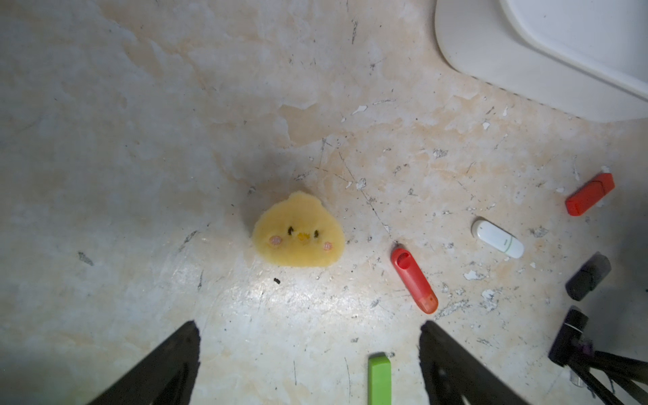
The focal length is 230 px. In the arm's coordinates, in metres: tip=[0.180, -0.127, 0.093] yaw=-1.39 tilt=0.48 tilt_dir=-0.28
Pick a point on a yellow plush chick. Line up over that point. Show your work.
Yellow plush chick: at (298, 235)
Where the gripper would land: (294, 266)
Gap right in the image ~ -0.001 m
Gap up in the image ~ 0.029 m
Image right, in the arm's axes = (cos(yaw), sin(yaw)) = (cos(-1.39), sin(-1.39)) = (0.180, -0.984)
Image up, in the arm's axes = (-sin(yaw), cos(yaw)) = (0.984, 0.180)
Move = gap right * image right + gap up * image up = -0.001 * (0.180, -0.984) + 0.029 * (0.984, 0.180) = (0.028, 0.006) m
Target = tip + move = (0.180, -0.127) + (0.028, 0.006) = (0.208, -0.121) m
Length of the move = sqrt(0.028**2 + 0.006**2) = 0.029 m
Lined up to begin with (within 0.02 m)? 0.029 >= 0.02, so no
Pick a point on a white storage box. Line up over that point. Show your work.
White storage box: at (563, 52)
Where the gripper would land: (294, 266)
Gap right in the image ~ 0.153 m
Gap up in the image ~ 0.132 m
Image right, in the arm's axes = (cos(yaw), sin(yaw)) = (cos(-1.39), sin(-1.39)) = (0.180, -0.984)
Image up, in the arm's axes = (-sin(yaw), cos(yaw)) = (0.984, 0.180)
Move = gap right * image right + gap up * image up = 0.153 * (0.180, -0.984) + 0.132 * (0.984, 0.180) = (0.157, -0.127) m
Target = tip + move = (0.180, -0.127) + (0.157, -0.127) = (0.337, -0.254) m
Length of the move = sqrt(0.157**2 + (-0.127)**2) = 0.202 m
Lined up to begin with (within 0.02 m)? 0.202 >= 0.02, so no
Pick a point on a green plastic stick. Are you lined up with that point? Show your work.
Green plastic stick: at (379, 363)
Where the gripper would land: (294, 266)
Gap right in the image ~ 0.073 m
Gap up in the image ~ -0.084 m
Image right, in the arm's axes = (cos(yaw), sin(yaw)) = (cos(-1.39), sin(-1.39)) = (0.180, -0.984)
Image up, in the arm's axes = (-sin(yaw), cos(yaw)) = (0.984, 0.180)
Move = gap right * image right + gap up * image up = 0.073 * (0.180, -0.984) + (-0.084) * (0.984, 0.180) = (-0.070, -0.087) m
Target = tip + move = (0.180, -0.127) + (-0.070, -0.087) = (0.110, -0.214) m
Length of the move = sqrt((-0.070)**2 + (-0.087)**2) = 0.112 m
Lined up (within 0.02 m)? 0.112 >= 0.02, so no
